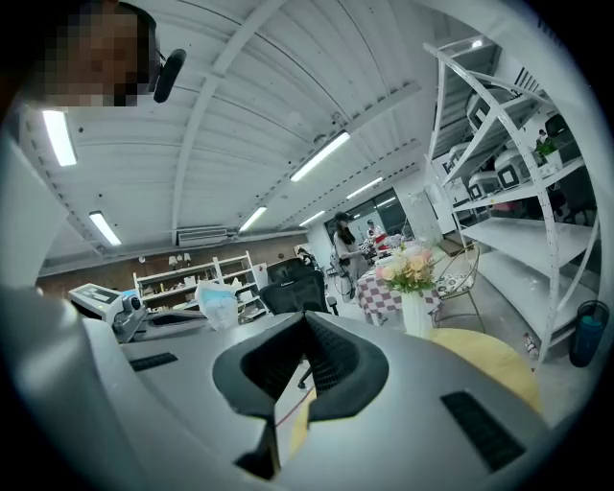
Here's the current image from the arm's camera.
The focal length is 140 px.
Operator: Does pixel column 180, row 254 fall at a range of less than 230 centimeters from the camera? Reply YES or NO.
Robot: NO
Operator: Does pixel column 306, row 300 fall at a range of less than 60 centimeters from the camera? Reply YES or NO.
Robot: NO
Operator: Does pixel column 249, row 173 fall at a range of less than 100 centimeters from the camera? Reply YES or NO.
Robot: NO
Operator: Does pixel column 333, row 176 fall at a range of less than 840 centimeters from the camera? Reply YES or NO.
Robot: YES
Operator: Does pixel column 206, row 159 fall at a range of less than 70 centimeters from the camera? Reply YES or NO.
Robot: NO
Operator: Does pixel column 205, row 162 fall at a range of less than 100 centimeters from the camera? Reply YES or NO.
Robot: NO
